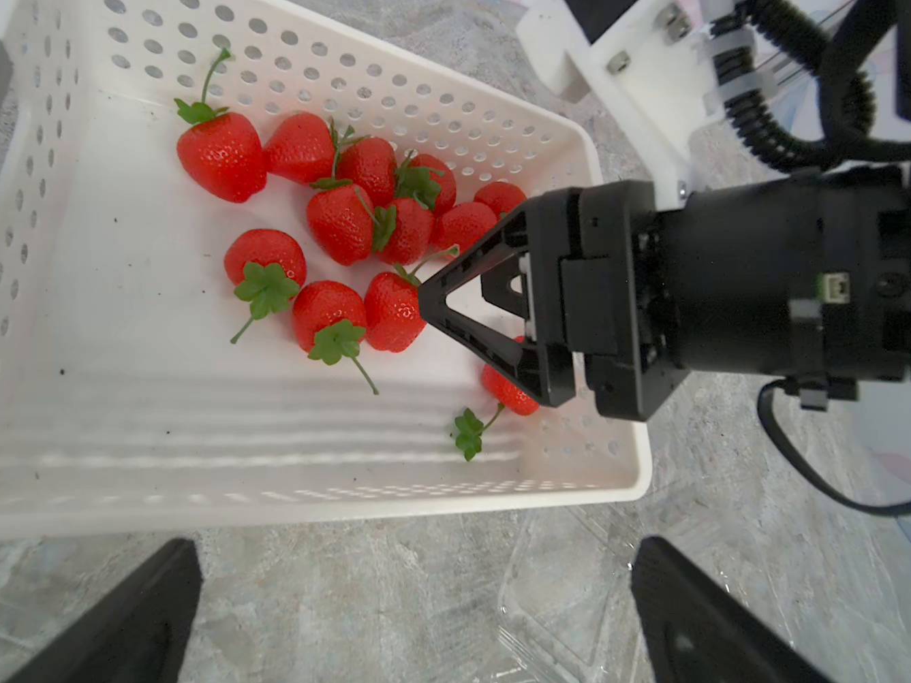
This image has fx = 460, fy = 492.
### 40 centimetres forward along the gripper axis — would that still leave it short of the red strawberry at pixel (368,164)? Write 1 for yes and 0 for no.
0

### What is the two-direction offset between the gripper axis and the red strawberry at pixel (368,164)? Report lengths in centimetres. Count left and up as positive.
[3.0, 3.1]

